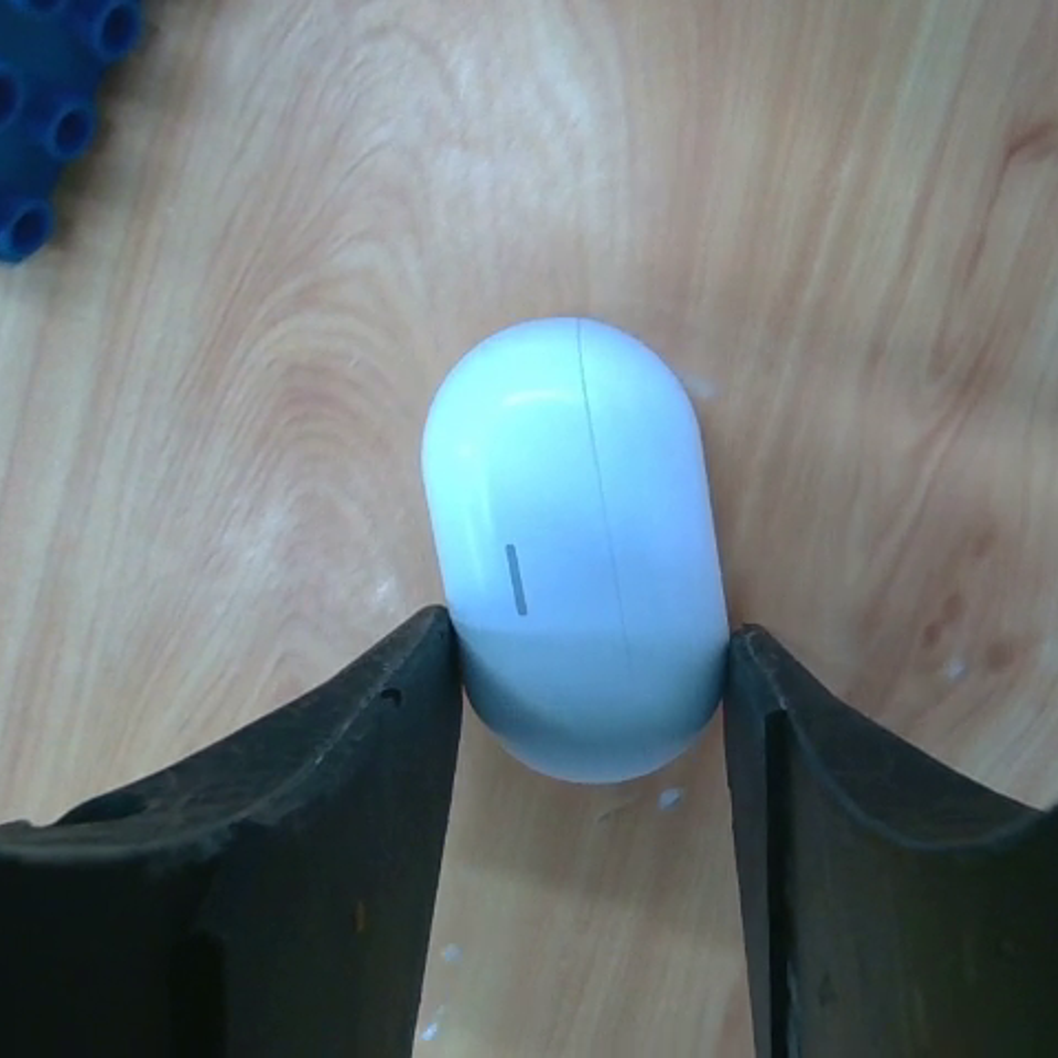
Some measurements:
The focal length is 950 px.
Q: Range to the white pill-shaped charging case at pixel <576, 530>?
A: 0.127 meters.
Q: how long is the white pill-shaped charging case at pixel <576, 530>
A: 0.066 meters.
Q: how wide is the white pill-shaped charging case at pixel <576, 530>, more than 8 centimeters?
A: No.
